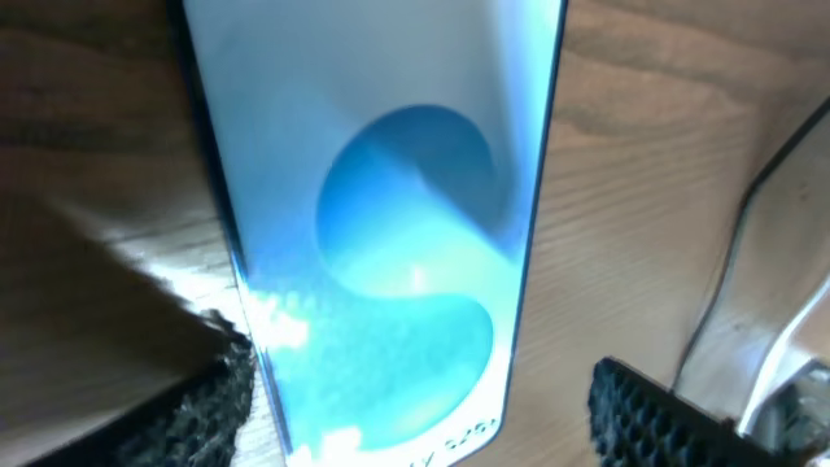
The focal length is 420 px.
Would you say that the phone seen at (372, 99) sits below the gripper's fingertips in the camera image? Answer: no
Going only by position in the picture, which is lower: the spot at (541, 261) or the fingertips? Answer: the fingertips
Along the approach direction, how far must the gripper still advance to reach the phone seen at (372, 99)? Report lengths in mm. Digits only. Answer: 8
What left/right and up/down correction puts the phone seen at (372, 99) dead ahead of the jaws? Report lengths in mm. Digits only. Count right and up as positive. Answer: (-7, +61)
